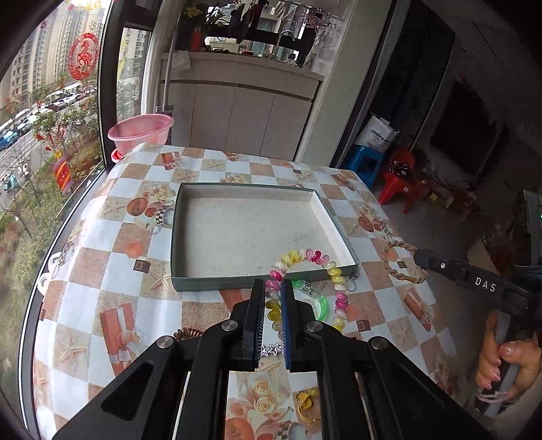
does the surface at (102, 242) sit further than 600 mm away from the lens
Nope

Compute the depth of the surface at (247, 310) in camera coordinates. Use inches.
Close to 3.4 in.

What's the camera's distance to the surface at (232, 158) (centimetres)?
About 54.6 cm.

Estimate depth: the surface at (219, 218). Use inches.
I'd say 14.6 in.

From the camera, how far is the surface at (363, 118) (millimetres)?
That's 1361 mm.

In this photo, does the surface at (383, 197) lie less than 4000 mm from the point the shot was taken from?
Yep

